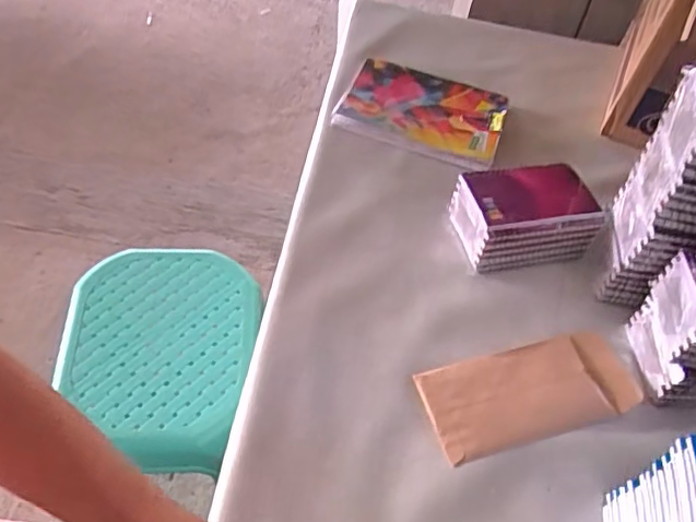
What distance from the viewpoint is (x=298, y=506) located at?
47.7 cm

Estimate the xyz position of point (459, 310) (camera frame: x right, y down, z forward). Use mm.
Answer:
(109, 49, 600)

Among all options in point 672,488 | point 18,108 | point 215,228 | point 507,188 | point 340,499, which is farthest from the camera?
point 18,108

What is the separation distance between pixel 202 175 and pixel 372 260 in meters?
1.126

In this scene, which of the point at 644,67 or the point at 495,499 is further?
the point at 644,67

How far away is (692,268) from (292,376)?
14.11 inches

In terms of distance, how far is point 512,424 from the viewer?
0.529m

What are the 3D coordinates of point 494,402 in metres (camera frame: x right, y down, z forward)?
(0.129, 0.125, 0.540)

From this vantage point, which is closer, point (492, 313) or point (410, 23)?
point (492, 313)

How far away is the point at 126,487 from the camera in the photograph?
0.335 m

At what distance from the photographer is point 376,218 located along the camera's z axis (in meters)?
0.663

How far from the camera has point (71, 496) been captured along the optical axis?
1.063 feet

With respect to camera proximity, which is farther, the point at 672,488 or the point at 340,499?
the point at 340,499

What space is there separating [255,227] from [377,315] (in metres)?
1.044

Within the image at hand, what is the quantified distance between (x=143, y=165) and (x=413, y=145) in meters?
1.173

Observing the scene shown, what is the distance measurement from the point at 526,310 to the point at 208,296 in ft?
1.496

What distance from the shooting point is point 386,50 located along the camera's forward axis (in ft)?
2.668

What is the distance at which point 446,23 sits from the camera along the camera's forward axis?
85.0cm

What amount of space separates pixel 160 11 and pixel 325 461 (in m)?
1.830

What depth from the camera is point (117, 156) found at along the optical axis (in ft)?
5.677

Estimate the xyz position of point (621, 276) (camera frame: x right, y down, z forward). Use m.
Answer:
(0.262, 0.015, 0.590)

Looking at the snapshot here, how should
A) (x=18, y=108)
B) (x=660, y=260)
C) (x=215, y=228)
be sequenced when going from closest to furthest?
(x=660, y=260), (x=215, y=228), (x=18, y=108)

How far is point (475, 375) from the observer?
55.6 cm
